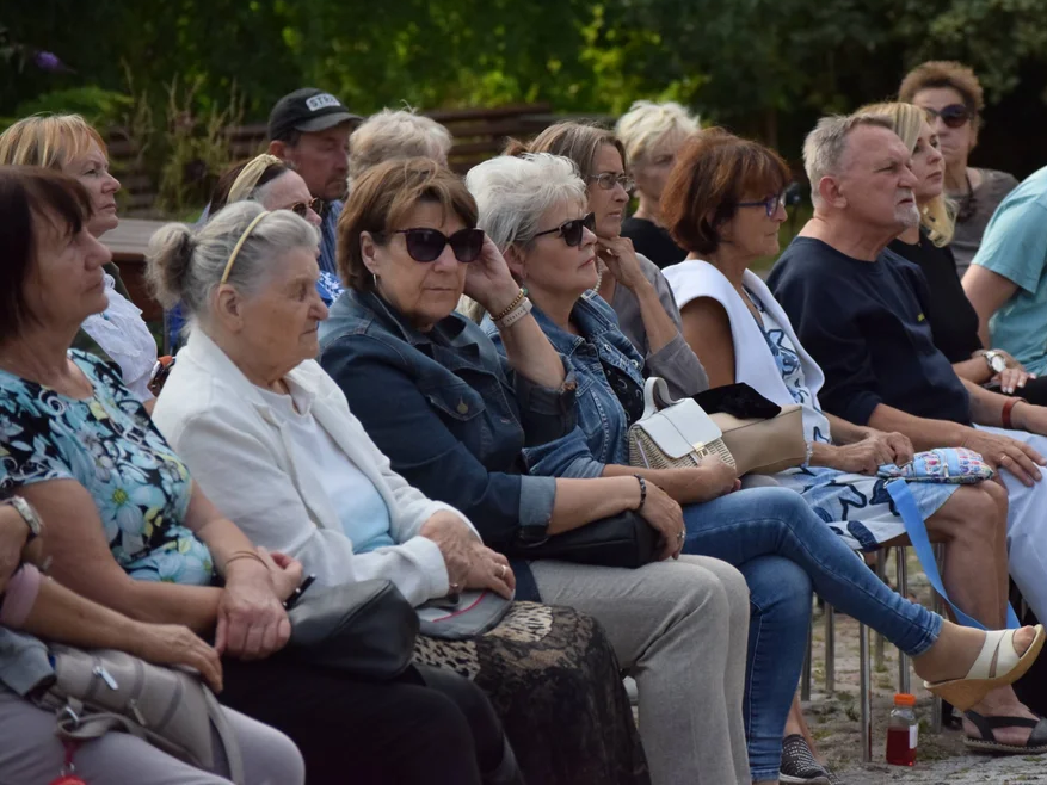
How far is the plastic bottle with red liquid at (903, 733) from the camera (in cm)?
1035.9
